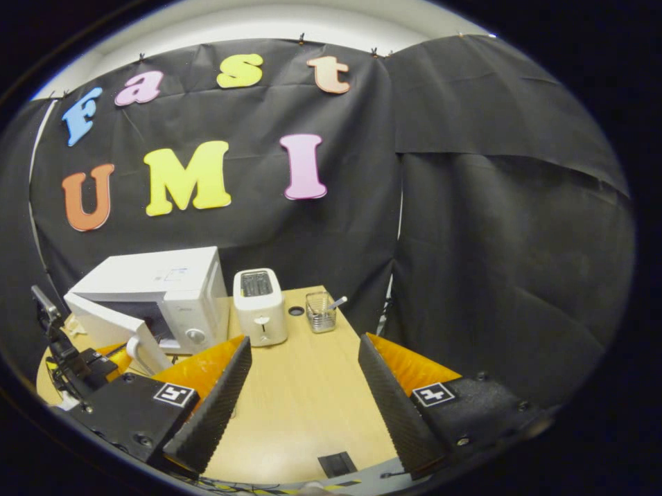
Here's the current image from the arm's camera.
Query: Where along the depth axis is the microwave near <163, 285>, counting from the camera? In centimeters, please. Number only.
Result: 36.9
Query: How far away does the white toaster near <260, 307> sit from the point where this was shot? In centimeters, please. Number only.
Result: 48.5
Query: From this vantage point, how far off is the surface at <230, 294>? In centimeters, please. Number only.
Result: 83.7
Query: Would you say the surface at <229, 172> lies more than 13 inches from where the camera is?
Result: yes
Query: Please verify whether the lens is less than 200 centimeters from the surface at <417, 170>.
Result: yes
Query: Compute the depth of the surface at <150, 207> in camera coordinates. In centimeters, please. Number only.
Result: 64.0
